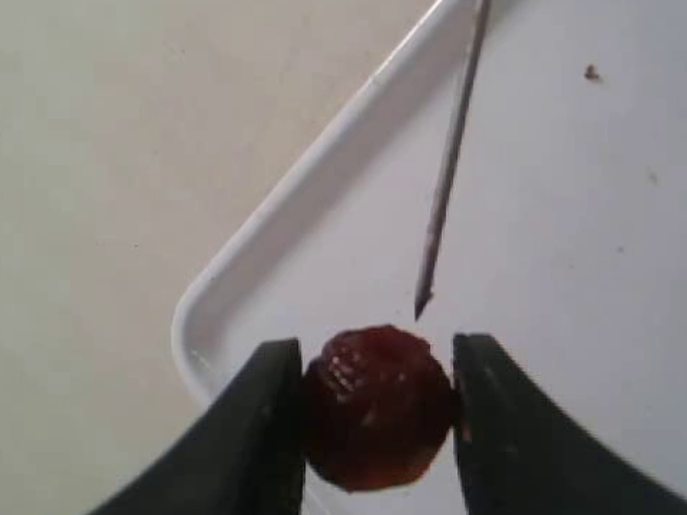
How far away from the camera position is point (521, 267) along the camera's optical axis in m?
0.243

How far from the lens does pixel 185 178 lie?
29.1 cm

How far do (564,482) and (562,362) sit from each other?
0.177 meters

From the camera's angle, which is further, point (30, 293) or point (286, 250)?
point (30, 293)

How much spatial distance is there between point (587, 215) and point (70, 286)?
0.224m

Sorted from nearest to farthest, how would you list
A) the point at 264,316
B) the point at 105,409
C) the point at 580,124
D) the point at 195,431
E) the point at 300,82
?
the point at 195,431
the point at 580,124
the point at 300,82
the point at 264,316
the point at 105,409

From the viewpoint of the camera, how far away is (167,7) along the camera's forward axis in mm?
280

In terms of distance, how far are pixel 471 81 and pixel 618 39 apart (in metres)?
0.048

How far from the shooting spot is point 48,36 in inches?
12.02

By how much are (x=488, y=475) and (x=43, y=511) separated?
313 millimetres

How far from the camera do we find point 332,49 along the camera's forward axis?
0.842ft

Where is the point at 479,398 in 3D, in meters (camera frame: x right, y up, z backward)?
(0.019, -0.020, -0.101)

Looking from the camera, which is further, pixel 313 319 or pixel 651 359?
pixel 313 319

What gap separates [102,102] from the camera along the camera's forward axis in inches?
11.82

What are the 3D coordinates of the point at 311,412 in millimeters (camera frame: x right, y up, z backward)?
(-5, -25, -116)

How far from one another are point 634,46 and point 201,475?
0.196 m

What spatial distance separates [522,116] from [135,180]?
0.163m

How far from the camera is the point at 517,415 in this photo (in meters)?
0.089

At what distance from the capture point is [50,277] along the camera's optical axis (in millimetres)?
327

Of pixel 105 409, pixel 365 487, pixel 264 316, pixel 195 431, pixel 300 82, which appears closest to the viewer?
pixel 195 431

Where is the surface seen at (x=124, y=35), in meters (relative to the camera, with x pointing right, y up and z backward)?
(-0.091, 0.092, -0.290)

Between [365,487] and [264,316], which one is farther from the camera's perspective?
[264,316]

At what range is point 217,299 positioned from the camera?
290mm
